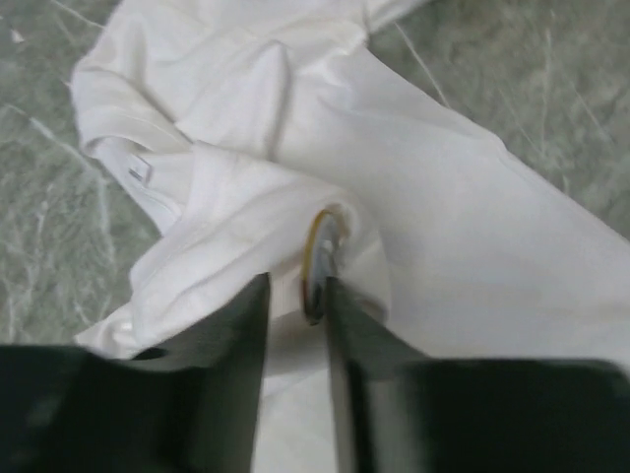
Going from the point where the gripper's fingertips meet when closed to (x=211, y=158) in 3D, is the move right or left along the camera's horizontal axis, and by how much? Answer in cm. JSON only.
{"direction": "left", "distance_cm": 5.8}

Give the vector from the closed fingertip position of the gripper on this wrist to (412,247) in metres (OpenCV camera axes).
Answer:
(0.068, -0.012, 0.091)

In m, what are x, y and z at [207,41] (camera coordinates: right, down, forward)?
(-0.083, -0.153, 0.296)

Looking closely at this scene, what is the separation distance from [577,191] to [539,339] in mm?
94

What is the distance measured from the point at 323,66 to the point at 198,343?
0.240 m

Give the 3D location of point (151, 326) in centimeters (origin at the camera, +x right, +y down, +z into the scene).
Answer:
(-8.5, 4.6, 20.0)

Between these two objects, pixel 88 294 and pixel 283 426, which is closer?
pixel 283 426

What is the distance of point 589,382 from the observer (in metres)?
0.032

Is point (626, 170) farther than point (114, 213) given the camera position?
No

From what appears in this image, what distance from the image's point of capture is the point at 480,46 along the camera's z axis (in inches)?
10.38

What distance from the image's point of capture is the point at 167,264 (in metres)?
0.206

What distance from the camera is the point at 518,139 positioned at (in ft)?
0.809

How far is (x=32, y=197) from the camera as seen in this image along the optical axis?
30.1cm

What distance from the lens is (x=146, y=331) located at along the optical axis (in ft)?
0.661

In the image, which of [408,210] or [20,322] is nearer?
[408,210]

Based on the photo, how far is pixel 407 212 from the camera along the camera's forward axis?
24.5cm

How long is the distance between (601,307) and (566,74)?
0.151 metres

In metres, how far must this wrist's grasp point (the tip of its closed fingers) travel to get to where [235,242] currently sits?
0.062

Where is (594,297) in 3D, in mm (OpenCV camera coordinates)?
(159, 33, 216)

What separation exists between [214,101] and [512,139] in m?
0.207

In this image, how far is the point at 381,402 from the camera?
45 millimetres

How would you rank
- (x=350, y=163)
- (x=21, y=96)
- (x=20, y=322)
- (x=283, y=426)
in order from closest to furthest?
1. (x=283, y=426)
2. (x=350, y=163)
3. (x=20, y=322)
4. (x=21, y=96)

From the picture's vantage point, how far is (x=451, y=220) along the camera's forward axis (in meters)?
0.240

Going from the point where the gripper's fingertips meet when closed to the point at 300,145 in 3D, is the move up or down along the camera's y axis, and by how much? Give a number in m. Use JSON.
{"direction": "up", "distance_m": 0.082}

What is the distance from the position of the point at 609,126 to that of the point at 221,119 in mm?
255

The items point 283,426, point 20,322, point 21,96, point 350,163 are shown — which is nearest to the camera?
point 283,426

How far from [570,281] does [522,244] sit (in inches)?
1.29
